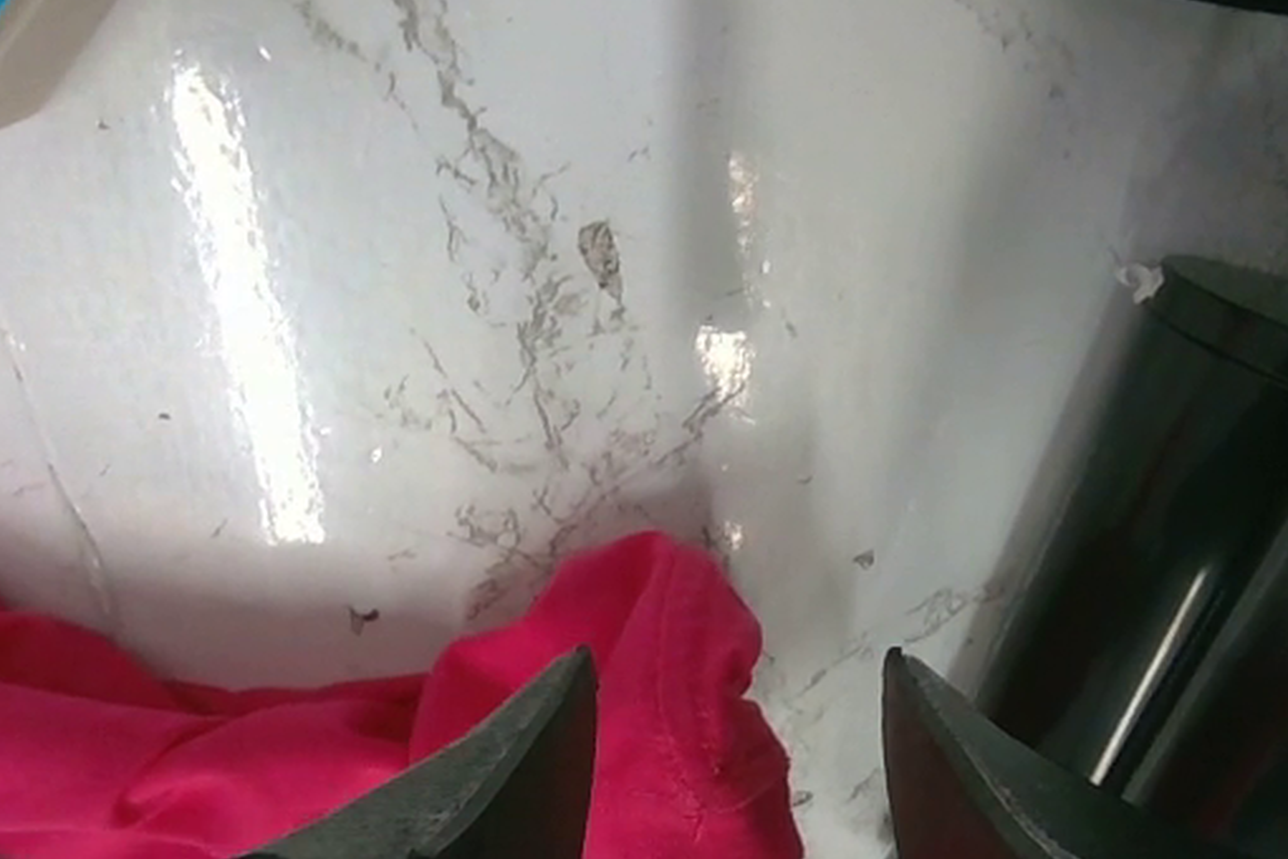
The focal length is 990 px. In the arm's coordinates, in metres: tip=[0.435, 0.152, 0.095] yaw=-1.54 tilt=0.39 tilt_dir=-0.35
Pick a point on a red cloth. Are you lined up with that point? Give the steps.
Red cloth: pixel (109, 776)
Going straight down, the gripper lands at: (682, 455)
Error right in the image ≈ -0.118 m
Error up in the image ≈ -0.042 m
Image right, in the arm's axes = (cos(yaw), sin(yaw)) = (cos(-1.54), sin(-1.54)) = (0.031, -1.000)
Image up, in the arm's axes = (-sin(yaw), cos(yaw)) = (1.000, 0.031)
Move = error right · image right + error up · image up = -0.118 · (0.031, -1.000) + (-0.042) · (1.000, 0.031) = (-0.046, 0.117) m
Goal = tip + move = (0.435, 0.152) + (-0.046, 0.117) = (0.389, 0.269) m
Distance to move = √((-0.046)² + 0.117²) = 0.126 m
Lined up (within 0.02 m)? 0.126 ≥ 0.02, so no
